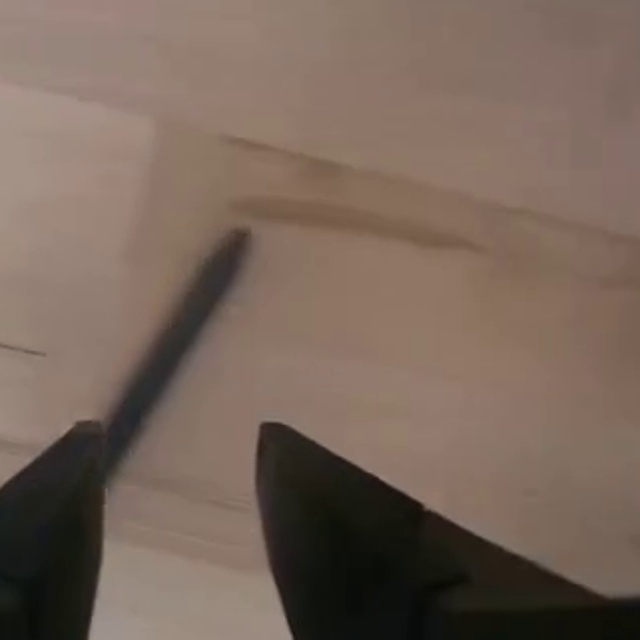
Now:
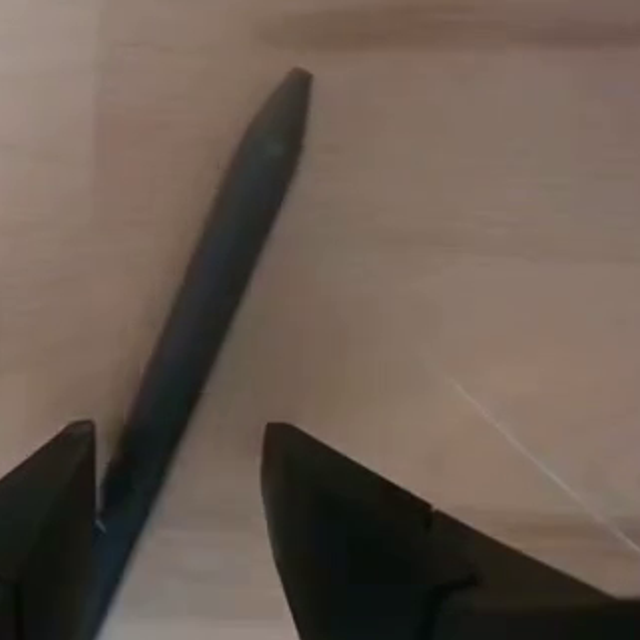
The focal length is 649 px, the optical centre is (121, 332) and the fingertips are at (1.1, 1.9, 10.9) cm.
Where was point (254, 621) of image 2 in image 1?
[211, 563]
